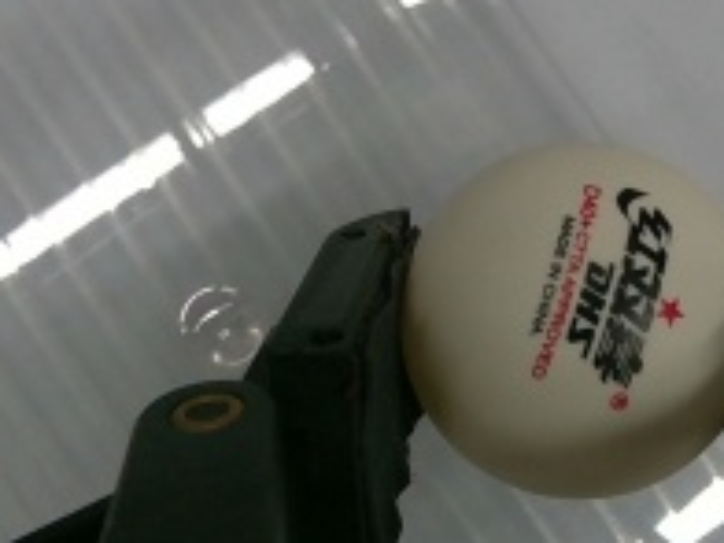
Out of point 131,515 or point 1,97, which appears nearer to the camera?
point 131,515

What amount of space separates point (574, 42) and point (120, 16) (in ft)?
0.270

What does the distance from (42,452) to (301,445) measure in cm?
8.6

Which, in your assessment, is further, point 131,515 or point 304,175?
point 304,175

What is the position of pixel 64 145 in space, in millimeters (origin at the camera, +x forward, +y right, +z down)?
(149, -51, -22)

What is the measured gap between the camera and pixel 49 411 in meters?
0.146

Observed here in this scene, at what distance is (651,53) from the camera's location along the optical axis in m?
0.143

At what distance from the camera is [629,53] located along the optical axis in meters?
0.143

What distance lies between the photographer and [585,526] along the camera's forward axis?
0.457 feet

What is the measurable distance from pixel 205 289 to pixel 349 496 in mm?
76

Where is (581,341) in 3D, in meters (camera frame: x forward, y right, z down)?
(0.064, 0.018, 0.006)

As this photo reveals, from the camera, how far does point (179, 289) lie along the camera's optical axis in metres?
0.146

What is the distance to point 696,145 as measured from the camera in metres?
0.141

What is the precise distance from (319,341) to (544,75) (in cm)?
8.8

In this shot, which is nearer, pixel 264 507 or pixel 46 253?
pixel 264 507

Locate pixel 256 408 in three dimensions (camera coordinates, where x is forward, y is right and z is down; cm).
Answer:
(7.3, -0.9, 1.2)

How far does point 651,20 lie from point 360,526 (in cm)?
11.2

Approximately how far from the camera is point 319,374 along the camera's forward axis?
0.242ft

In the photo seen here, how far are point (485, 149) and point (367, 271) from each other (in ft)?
0.214

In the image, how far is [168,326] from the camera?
14.6cm

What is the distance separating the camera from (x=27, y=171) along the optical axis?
149 millimetres
